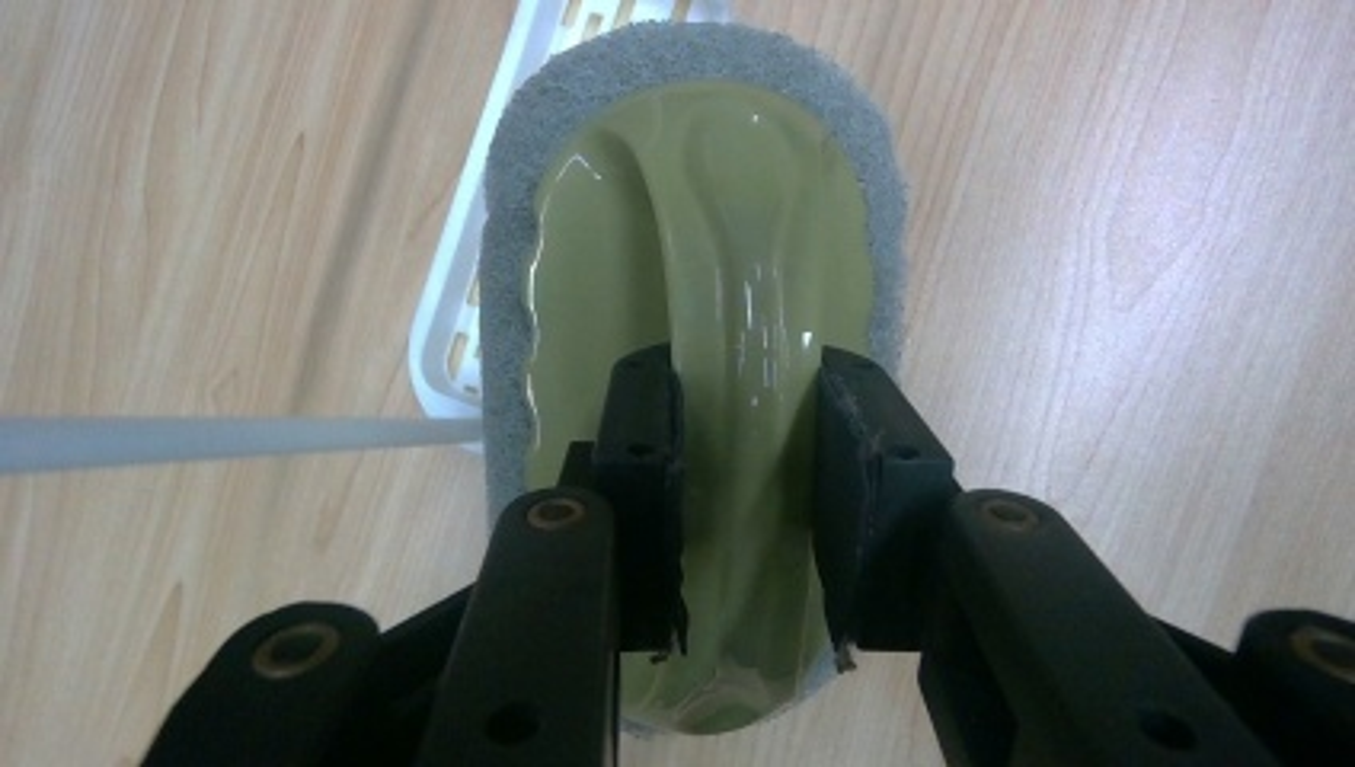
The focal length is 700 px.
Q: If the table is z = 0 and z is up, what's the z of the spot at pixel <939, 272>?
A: Its height is 0.0 inches.
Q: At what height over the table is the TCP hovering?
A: The drop is 4.2 inches.
